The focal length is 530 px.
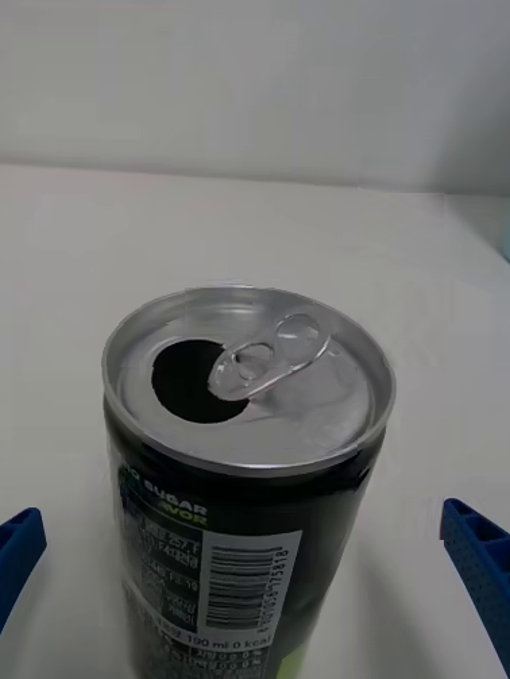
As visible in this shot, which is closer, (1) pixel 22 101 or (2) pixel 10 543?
(2) pixel 10 543

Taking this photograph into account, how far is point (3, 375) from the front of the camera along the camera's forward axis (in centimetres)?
24.3

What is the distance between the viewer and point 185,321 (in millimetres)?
108

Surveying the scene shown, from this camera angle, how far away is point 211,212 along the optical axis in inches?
16.77

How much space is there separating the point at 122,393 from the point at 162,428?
0.038 ft

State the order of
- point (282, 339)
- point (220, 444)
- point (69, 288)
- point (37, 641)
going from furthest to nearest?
point (69, 288) → point (37, 641) → point (282, 339) → point (220, 444)

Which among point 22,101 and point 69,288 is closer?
point 69,288

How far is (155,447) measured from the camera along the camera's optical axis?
79 millimetres

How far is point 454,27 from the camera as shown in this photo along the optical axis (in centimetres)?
44.3

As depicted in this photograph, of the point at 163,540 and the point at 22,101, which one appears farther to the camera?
the point at 22,101

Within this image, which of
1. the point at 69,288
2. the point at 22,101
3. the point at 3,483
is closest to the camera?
the point at 3,483

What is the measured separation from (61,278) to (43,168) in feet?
0.651

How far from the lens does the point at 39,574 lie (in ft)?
0.532

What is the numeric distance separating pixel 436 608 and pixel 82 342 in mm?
199

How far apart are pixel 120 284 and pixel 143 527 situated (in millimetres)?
248

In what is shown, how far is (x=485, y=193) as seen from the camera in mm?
525

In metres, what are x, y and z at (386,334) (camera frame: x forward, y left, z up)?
(0.306, -0.075, 0.003)

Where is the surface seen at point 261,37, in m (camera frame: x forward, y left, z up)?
(0.433, -0.005, 0.240)

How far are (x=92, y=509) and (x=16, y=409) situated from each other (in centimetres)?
6.7

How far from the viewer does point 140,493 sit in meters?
0.085

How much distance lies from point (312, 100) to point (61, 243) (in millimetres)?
251

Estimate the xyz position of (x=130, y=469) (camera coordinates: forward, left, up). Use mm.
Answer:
(85, 20, -21)

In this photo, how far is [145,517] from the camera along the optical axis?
8.8 centimetres
